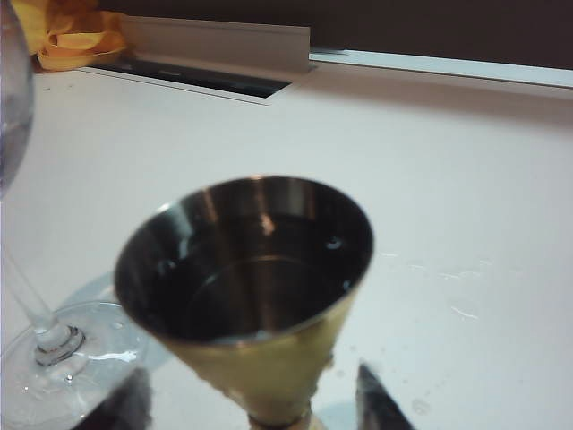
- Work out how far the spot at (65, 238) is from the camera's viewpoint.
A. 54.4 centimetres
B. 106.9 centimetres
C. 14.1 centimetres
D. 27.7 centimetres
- D. 27.7 centimetres
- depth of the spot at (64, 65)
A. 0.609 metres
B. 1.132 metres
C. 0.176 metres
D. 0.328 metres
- A. 0.609 metres
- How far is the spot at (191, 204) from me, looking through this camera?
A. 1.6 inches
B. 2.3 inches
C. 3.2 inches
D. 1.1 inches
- C. 3.2 inches
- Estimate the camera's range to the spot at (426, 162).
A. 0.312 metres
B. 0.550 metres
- A. 0.312 metres
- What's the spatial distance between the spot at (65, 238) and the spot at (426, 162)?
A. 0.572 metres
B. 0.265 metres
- B. 0.265 metres
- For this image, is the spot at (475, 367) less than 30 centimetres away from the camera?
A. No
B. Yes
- B. Yes
